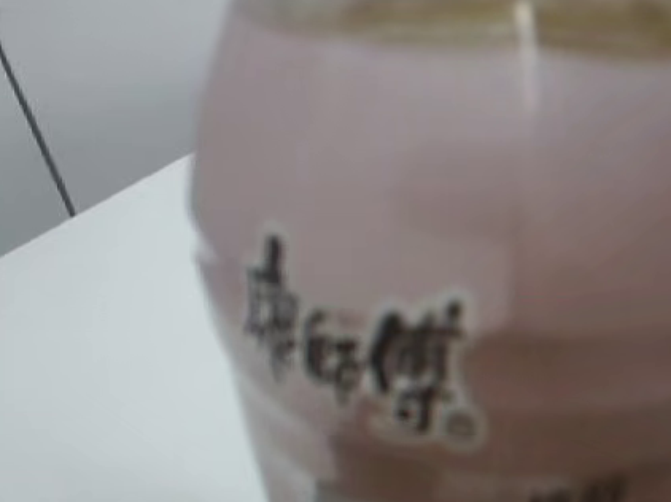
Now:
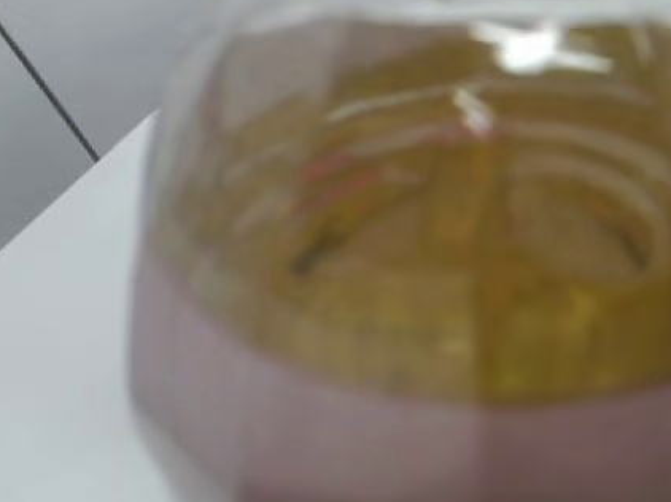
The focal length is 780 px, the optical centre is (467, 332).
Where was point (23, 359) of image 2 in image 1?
out of view
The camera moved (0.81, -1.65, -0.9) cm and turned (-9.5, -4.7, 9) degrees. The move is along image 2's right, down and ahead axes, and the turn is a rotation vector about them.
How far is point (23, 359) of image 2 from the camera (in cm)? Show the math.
In image 1: out of view, so can't triangulate
Depth by eye ≈ 33.8 cm
